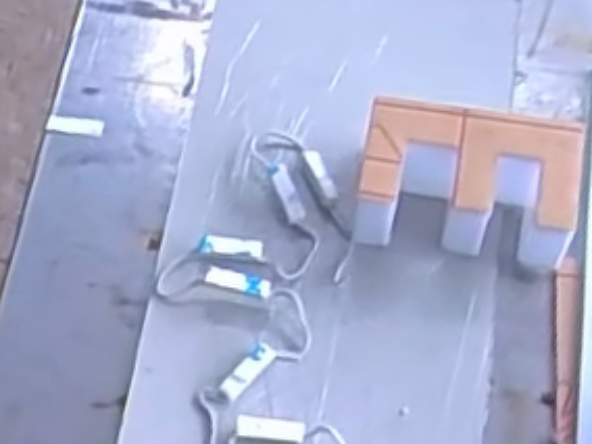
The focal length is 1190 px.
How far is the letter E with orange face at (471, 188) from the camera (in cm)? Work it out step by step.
Edge pixels: (360, 165), (579, 202)
Physical span ≈ 8.9 cm
Span in pixels = √((579 − 360)² + (202 − 165)²) = 222 px
Depth = focal length × physical span ÷ span in pixels = 1190 × 8.9 ÷ 222 = 47.7 cm
